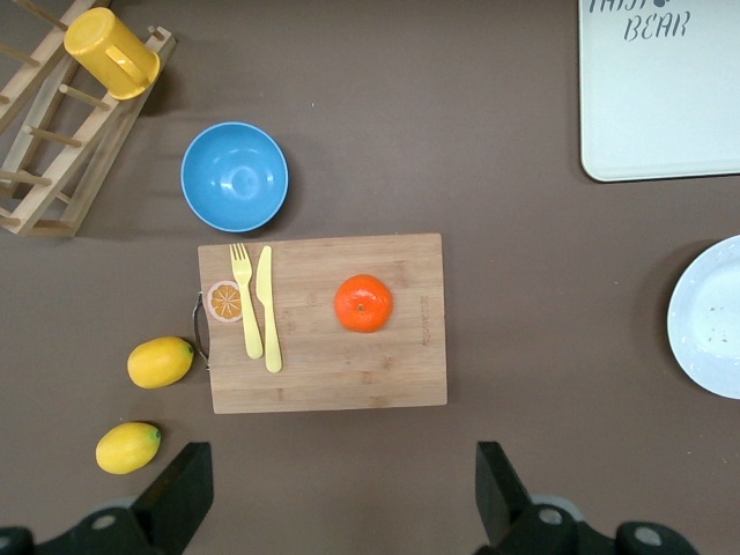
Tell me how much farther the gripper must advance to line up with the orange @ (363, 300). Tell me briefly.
39.1 cm in the pointing direction.
